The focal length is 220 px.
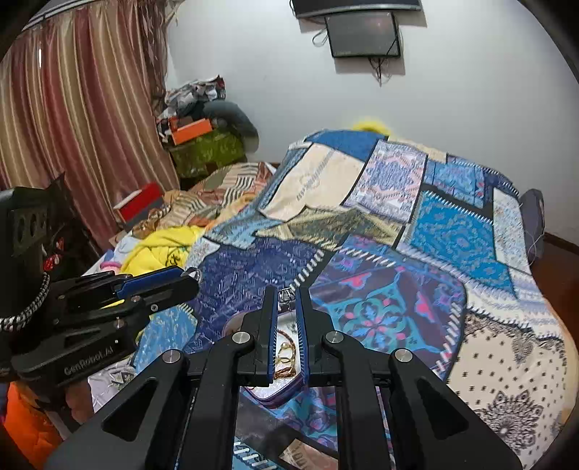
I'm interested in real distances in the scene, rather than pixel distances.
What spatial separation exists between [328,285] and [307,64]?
1.425m

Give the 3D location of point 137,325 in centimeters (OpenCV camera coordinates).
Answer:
(-8.4, 5.0, 10.2)

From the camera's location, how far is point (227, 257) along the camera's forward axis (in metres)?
0.380

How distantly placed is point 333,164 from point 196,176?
51.29 inches

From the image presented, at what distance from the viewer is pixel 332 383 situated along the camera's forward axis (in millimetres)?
66

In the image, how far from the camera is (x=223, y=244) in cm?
41.9

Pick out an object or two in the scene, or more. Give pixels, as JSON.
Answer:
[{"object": "small silver earring", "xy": [286, 297]}, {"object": "curtain", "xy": [72, 137]}]

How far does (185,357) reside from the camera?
68 mm

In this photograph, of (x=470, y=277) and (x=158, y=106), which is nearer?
(x=470, y=277)

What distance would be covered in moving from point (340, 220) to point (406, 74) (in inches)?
44.77

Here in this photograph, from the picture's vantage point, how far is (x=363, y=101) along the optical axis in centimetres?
109.7

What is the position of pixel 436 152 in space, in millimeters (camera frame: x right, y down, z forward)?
(496, -278, 552)

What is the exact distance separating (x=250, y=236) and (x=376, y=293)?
9.67 inches

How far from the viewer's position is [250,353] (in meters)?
0.073

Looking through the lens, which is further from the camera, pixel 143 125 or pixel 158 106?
pixel 158 106

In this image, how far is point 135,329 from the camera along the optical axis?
0.099 meters

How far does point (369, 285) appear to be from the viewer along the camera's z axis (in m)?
0.251

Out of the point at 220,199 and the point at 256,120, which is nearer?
the point at 220,199
